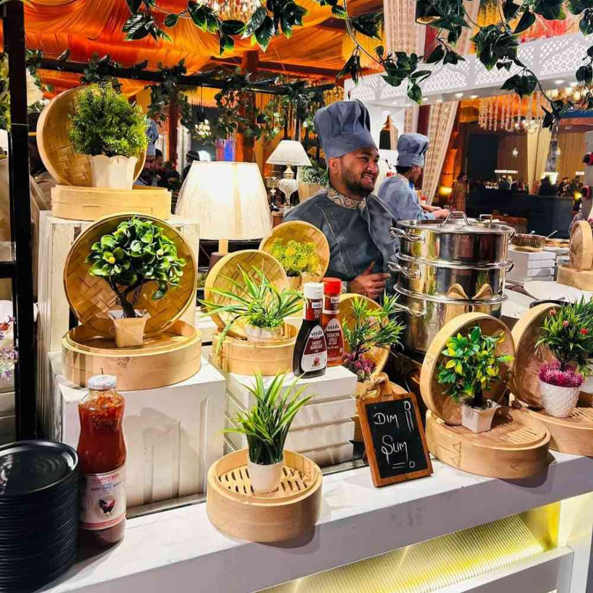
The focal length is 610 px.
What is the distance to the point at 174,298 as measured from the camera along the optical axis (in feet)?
5.07

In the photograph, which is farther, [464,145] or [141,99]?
[141,99]

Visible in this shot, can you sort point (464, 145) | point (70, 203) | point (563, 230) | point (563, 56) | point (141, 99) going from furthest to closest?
point (141, 99), point (464, 145), point (563, 230), point (563, 56), point (70, 203)

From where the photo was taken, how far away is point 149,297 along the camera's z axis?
4.97ft

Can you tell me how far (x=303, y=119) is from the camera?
7160 mm

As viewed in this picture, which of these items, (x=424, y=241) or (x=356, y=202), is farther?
(x=356, y=202)

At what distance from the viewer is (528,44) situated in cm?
463

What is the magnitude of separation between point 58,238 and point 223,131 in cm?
631

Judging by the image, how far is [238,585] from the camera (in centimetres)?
123

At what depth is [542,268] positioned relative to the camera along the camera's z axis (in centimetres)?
386

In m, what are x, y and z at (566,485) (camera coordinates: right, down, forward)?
(0.72, 0.51, 1.63)

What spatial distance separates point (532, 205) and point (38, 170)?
19.2ft

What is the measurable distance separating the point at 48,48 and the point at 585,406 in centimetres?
1200

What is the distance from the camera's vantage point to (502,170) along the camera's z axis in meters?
13.7

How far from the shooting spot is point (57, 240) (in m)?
1.51

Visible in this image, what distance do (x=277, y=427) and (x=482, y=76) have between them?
4.63 metres

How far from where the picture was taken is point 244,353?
5.03 feet

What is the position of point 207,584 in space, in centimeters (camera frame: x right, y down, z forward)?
(-18, 57, 121)

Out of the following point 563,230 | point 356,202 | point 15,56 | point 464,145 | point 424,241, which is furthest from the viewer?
point 464,145

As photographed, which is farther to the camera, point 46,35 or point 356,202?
point 46,35

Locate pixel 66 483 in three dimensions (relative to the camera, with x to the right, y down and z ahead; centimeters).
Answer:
(-40, 32, 105)

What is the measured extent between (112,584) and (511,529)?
1.20m

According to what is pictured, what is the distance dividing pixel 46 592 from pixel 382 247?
5.58 ft
